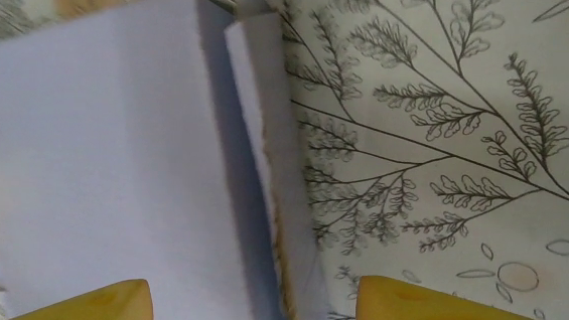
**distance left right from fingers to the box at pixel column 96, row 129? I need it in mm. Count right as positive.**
-52

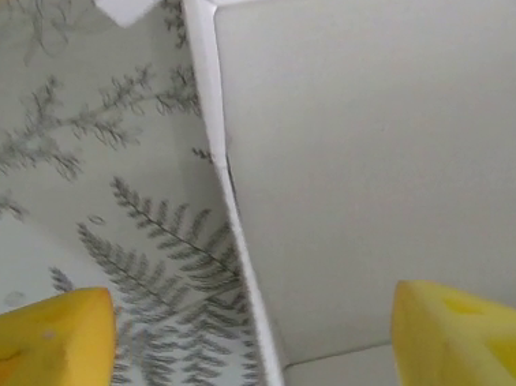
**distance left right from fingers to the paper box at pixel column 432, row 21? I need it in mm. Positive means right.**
+64

